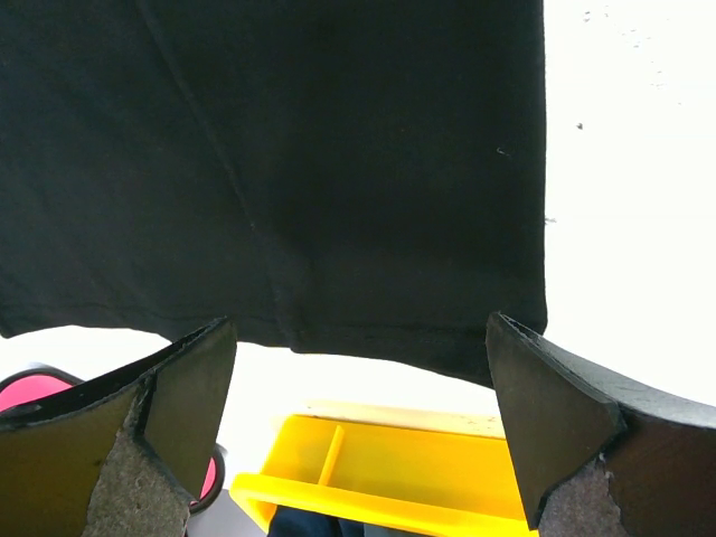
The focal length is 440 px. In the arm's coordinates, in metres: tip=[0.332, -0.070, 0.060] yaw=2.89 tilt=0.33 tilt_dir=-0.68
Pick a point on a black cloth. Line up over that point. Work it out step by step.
Black cloth: pixel (314, 172)
Where the gripper would land: (392, 245)
Error right in the picture ≈ -0.031 m
Error up in the picture ≈ 0.029 m
Picture right, in the arm's axes = (cos(yaw), sin(yaw)) = (cos(2.89), sin(2.89)) = (-0.969, 0.249)
Picture up, in the arm's axes = (-sin(yaw), cos(yaw)) = (-0.249, -0.969)
Move = error right × picture right + error up × picture up = -0.031 × (-0.969, 0.249) + 0.029 × (-0.249, -0.969) = (0.023, -0.036) m
Goal = tip + move = (0.332, -0.070) + (0.023, -0.036) = (0.355, -0.106) m
Distance to move = √(0.023² + (-0.036)²) = 0.043 m
Lined up before the move (within 0.02 m)? 0.043 ≥ 0.02, so no
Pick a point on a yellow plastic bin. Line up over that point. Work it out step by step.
Yellow plastic bin: pixel (421, 481)
Where the gripper would land: (392, 245)
Error right in the picture ≈ 0.030 m
Error up in the picture ≈ -0.141 m
Picture right, in the arm's axes = (cos(yaw), sin(yaw)) = (cos(2.89), sin(2.89)) = (-0.969, 0.249)
Picture up, in the arm's axes = (-sin(yaw), cos(yaw)) = (-0.249, -0.969)
Move = error right × picture right + error up × picture up = 0.030 × (-0.969, 0.249) + (-0.141) × (-0.249, -0.969) = (0.006, 0.144) m
Goal = tip + move = (0.332, -0.070) + (0.006, 0.144) = (0.338, 0.074) m
Distance to move = √(0.006² + 0.144²) = 0.144 m
Lined up before the move (within 0.02 m)? 0.144 ≥ 0.02, so no
